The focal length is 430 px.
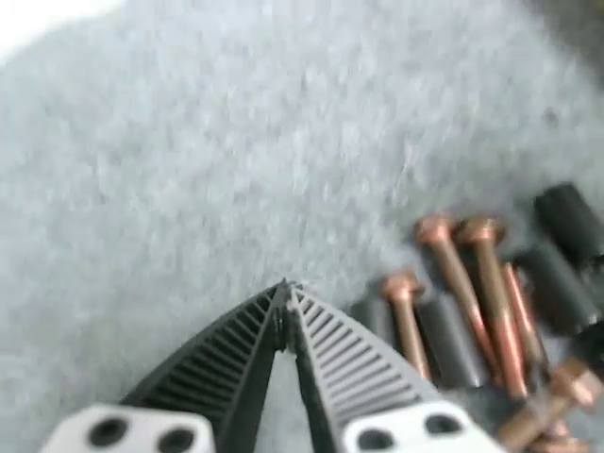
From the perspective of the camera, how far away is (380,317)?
0.175 m

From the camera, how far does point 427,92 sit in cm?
23.4

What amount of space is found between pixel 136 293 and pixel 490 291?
17.0 centimetres

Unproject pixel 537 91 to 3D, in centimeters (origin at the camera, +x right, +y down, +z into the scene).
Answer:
(11.8, -6.8, 21.4)

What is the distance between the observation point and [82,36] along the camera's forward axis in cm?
35.7

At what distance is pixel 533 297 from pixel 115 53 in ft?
1.085

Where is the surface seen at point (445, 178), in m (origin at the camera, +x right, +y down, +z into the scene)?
(0.069, -0.023, 0.206)

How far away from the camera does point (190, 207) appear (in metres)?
0.241

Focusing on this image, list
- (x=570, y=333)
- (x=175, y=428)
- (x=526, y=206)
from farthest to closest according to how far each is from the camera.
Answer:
(x=526, y=206)
(x=570, y=333)
(x=175, y=428)

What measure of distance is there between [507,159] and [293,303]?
0.458 ft

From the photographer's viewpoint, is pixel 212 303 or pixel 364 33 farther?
pixel 364 33

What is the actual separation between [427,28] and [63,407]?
0.284 meters

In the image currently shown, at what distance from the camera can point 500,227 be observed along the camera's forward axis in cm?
17.8

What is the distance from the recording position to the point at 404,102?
0.769 ft

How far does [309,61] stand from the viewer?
0.270 m

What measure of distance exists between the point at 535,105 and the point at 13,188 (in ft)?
1.059

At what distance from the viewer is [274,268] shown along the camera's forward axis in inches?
8.21

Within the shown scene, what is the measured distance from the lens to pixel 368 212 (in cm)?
20.9

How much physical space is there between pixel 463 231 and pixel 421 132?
0.066 meters

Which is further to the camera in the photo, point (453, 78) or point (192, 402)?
point (453, 78)

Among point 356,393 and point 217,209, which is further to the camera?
point 217,209

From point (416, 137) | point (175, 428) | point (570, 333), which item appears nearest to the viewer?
point (175, 428)

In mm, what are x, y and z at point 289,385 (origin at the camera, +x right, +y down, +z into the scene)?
(-5, 67, 181)
